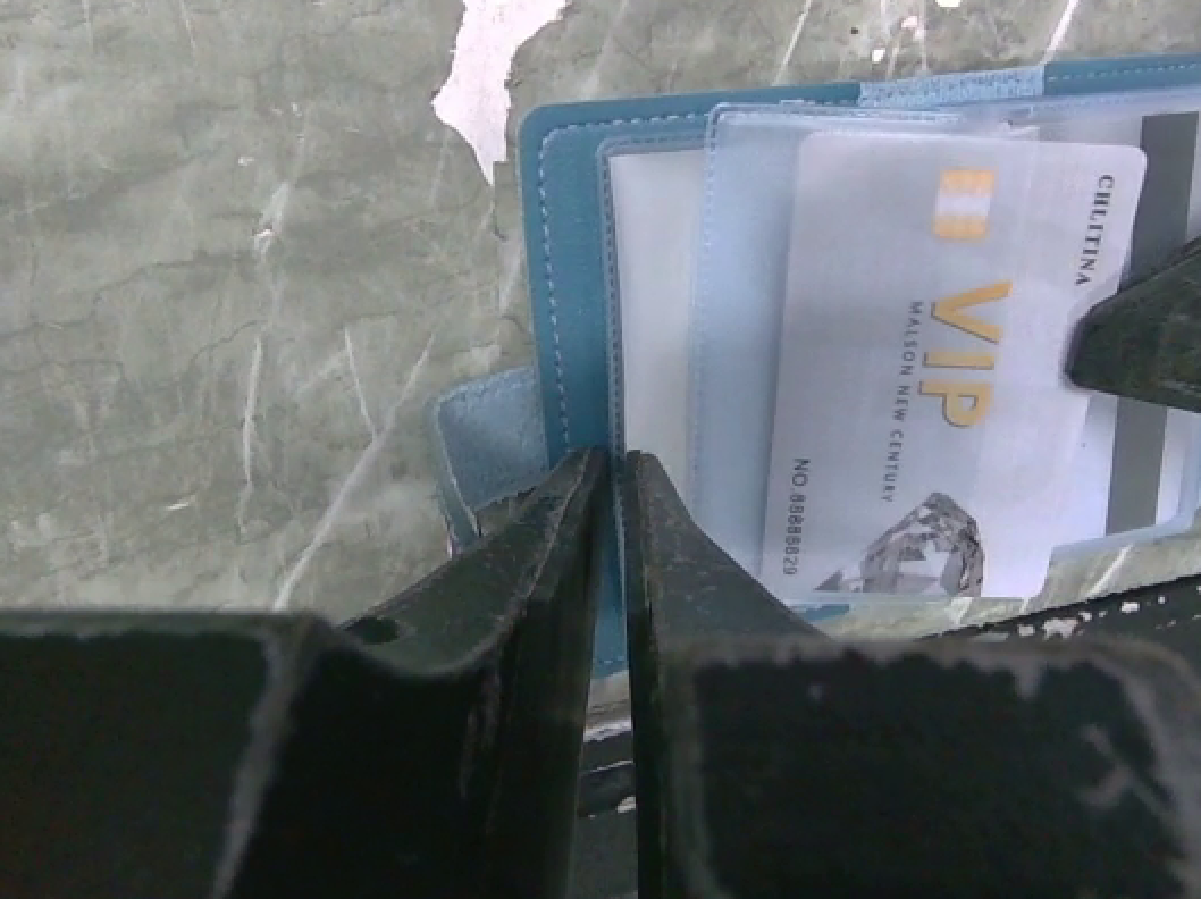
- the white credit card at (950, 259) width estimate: 5.1 cm
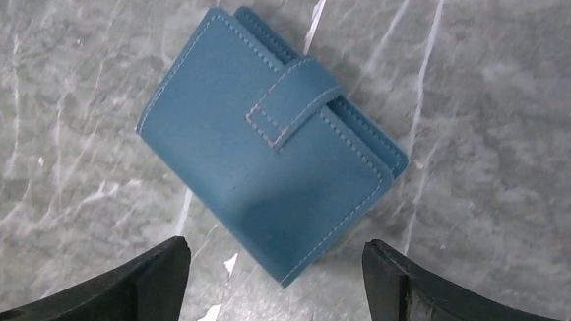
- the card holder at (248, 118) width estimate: 10.1 cm
